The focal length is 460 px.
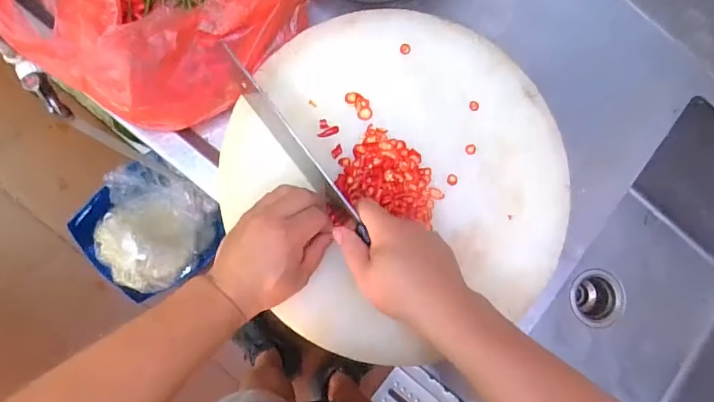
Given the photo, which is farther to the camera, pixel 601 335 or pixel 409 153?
pixel 601 335

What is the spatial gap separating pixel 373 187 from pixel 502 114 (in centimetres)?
17.7

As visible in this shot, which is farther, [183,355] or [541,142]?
[541,142]

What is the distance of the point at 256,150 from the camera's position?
474 mm

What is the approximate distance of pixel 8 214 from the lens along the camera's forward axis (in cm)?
128.9

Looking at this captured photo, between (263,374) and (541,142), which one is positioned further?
(263,374)

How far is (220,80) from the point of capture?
1.618 feet

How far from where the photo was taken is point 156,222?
1097mm

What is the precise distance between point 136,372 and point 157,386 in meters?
0.018

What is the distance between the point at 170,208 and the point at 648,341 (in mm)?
1114

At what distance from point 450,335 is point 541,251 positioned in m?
0.218

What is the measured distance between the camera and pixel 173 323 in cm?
36.0

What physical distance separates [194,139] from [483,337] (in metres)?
0.382

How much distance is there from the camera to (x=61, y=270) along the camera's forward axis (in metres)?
1.311

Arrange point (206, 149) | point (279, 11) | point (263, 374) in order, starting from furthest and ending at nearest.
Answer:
point (263, 374)
point (206, 149)
point (279, 11)

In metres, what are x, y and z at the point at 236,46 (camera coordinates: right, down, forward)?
(-0.129, -0.166, 0.489)

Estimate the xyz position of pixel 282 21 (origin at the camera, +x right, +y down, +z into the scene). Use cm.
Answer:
(-8.0, -19.4, 49.1)

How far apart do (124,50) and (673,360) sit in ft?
3.648

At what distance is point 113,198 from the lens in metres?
1.082

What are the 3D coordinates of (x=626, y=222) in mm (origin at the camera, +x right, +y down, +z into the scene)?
(568, 45, 949)

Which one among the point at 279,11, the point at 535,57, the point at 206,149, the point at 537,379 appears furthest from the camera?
the point at 535,57

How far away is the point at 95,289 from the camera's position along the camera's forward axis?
4.259ft

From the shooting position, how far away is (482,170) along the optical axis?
20.36 inches
